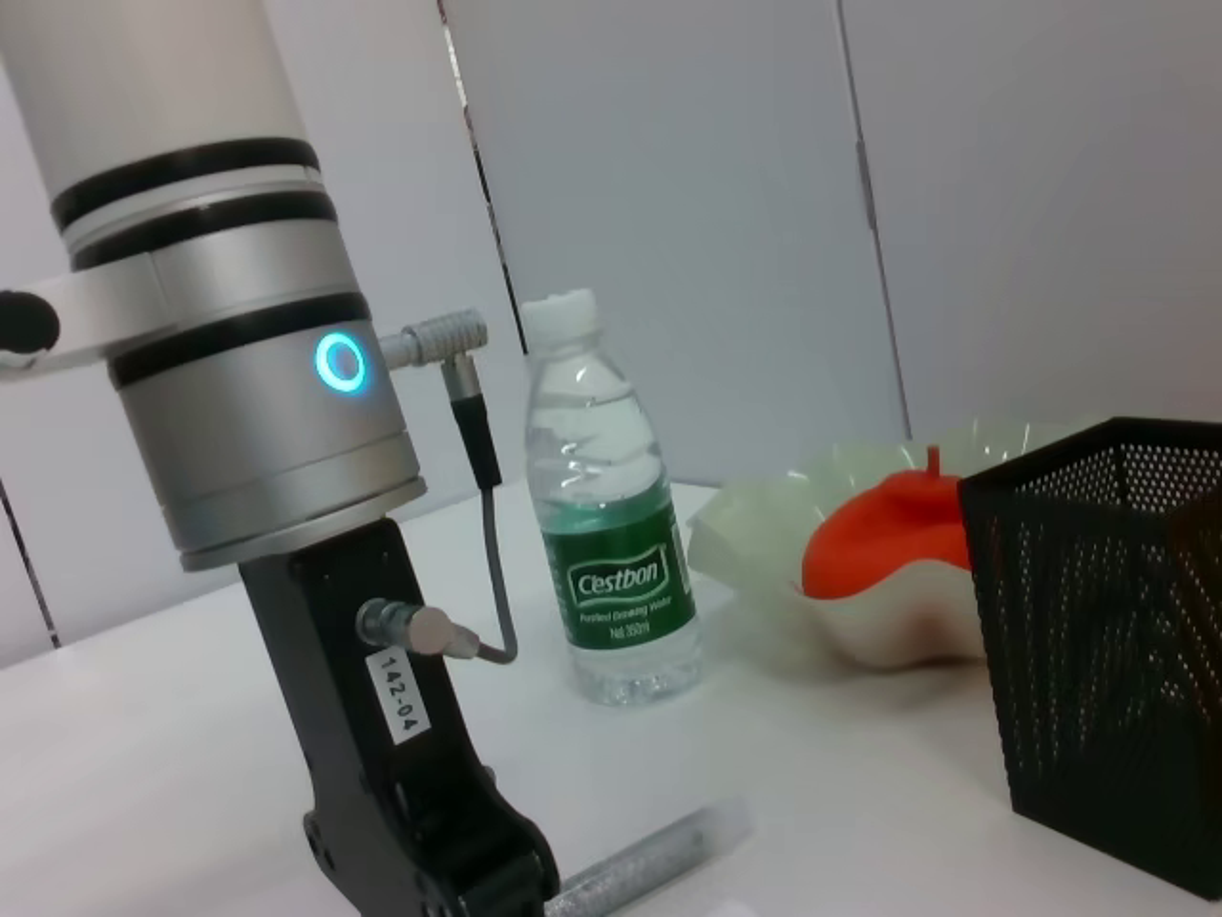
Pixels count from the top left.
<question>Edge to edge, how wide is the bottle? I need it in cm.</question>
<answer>5.9 cm</answer>
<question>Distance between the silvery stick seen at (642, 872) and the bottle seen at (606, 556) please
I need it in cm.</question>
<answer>14.8 cm</answer>
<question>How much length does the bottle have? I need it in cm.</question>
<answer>17.8 cm</answer>
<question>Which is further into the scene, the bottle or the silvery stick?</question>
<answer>The bottle</answer>
